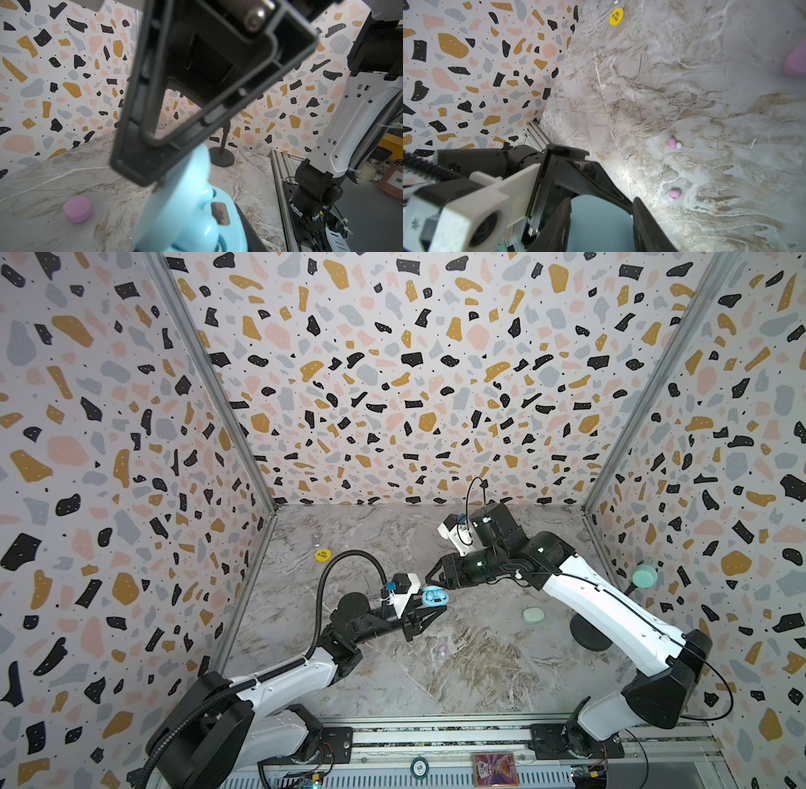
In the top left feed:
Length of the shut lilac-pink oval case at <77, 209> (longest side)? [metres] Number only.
0.06
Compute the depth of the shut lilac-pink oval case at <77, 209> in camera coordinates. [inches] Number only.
12
